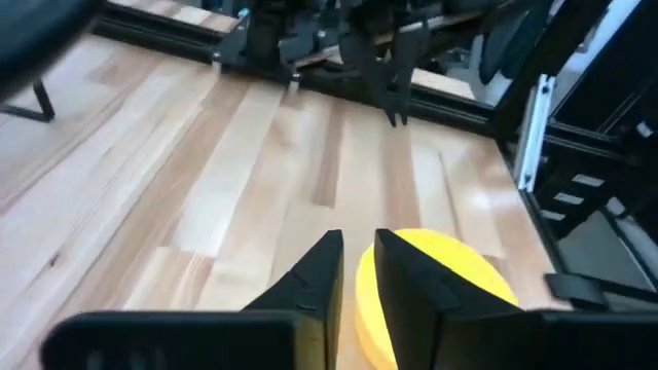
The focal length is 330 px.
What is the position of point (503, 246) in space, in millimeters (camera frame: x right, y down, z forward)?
(176, 59, 340)

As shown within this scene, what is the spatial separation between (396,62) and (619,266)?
2015mm

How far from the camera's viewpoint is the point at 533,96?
435mm

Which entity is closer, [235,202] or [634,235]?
[235,202]

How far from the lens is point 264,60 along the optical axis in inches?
17.91

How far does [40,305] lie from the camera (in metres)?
0.205

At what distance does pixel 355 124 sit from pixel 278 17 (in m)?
0.166

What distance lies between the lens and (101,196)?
272mm

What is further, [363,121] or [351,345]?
[363,121]

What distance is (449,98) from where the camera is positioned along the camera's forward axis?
20.33 inches

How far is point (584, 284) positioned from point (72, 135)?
1.668 feet

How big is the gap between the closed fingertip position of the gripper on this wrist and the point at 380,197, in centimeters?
24.4

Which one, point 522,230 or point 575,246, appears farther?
point 575,246

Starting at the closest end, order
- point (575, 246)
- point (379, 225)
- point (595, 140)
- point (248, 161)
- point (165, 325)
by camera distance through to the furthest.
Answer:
point (165, 325)
point (379, 225)
point (248, 161)
point (595, 140)
point (575, 246)

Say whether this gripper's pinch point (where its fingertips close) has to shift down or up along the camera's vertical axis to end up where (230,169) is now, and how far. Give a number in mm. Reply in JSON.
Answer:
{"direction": "up", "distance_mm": 38}

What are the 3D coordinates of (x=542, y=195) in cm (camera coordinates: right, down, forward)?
(34.9, 1.2, 54.6)

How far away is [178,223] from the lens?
271 mm

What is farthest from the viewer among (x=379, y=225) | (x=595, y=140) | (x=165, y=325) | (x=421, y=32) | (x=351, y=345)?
(x=595, y=140)

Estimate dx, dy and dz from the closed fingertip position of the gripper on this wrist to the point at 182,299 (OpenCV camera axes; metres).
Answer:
(-0.113, 0.058, 0.119)

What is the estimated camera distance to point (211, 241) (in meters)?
0.266

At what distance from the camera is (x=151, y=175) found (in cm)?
30.0

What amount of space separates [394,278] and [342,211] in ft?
0.786

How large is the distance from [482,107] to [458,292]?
0.518 m

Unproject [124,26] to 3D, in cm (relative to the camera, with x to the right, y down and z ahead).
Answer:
(-28.9, -22.7, 46.1)

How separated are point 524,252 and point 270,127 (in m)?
0.308

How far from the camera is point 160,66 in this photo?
17.12 inches

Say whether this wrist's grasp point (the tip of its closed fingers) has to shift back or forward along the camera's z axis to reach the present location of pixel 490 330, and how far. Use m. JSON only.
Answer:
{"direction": "back", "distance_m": 0.065}
